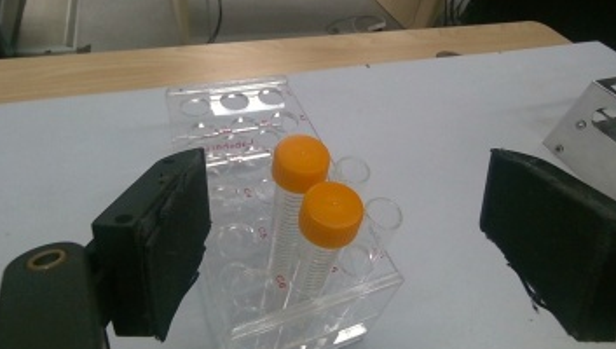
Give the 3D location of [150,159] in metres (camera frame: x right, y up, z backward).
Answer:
(-0.117, 0.011, -0.282)

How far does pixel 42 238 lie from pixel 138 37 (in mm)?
1605

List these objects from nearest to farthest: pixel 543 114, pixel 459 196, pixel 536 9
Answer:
pixel 459 196 < pixel 543 114 < pixel 536 9

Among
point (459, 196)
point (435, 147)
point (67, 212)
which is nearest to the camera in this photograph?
point (67, 212)

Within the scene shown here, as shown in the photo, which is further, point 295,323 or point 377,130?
point 377,130

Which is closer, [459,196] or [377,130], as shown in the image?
[459,196]

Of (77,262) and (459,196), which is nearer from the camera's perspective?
(77,262)

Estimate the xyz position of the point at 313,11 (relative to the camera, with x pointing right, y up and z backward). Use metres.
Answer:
(0.028, 0.869, -1.994)

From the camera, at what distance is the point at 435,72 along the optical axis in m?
0.425

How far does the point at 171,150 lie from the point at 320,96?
0.486 feet

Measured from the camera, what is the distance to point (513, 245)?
88 mm

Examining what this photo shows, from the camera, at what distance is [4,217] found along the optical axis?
235mm

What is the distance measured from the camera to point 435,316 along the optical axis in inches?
9.15

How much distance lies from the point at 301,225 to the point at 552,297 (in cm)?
7.3

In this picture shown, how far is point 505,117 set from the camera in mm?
386

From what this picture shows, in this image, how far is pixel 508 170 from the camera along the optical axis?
9.0 centimetres

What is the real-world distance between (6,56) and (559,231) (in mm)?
1575

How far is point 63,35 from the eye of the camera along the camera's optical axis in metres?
1.518

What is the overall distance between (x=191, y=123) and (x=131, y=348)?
12.3 centimetres

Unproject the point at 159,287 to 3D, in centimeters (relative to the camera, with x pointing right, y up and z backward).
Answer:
(-2.7, -2.1, -7.0)

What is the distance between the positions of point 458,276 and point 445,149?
127mm

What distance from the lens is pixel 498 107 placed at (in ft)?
1.303

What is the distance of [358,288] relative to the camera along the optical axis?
0.161m
